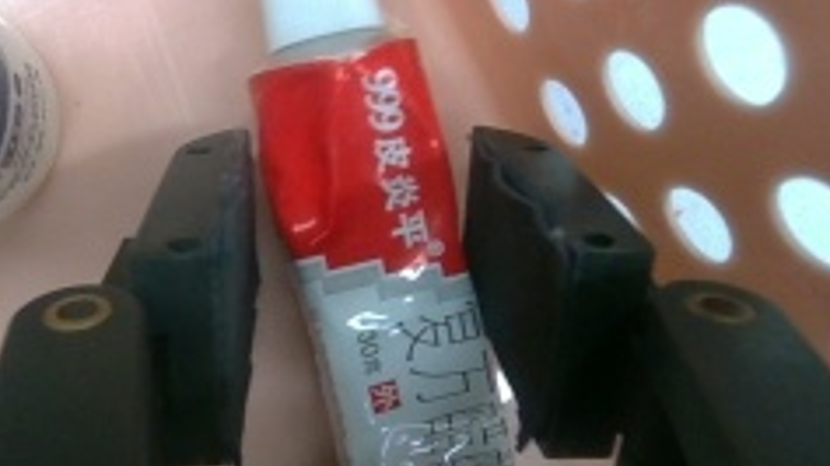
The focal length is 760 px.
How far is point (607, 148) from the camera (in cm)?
8.3
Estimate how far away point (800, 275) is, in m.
0.066
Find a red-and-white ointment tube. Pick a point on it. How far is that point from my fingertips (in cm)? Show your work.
Where the fingertips would meet: pixel (356, 209), depth ≈ 10.8 cm
Red-and-white ointment tube: pixel (355, 166), depth ≈ 8.6 cm
Forward = object depth - fingertip depth = 8.6 - 10.8 = -2.2 cm
Right of the fingertips ≈ -0.1 cm
Down from the fingertips ≈ -0.4 cm
Straight-line distance = √(forward² + right² + down²) = √((-2.2)² + (-0.1)² + (-0.4)²) = 2.2 cm
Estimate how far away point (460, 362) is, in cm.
9.3
